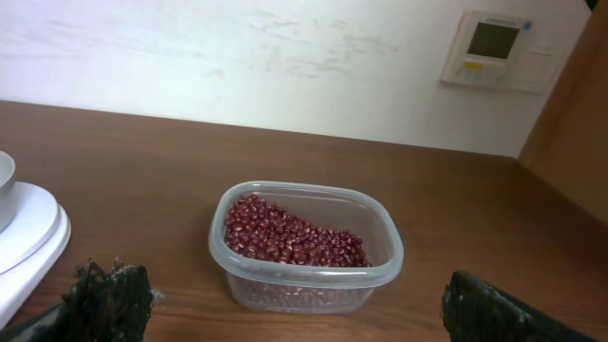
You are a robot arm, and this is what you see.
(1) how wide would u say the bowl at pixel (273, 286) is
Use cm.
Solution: About 15.5 centimeters
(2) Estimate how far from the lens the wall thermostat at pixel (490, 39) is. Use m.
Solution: About 0.572 meters
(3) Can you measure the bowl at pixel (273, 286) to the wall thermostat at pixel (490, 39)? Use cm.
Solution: About 60.2 centimeters
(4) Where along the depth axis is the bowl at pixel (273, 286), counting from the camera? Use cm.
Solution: About 24.4 centimeters
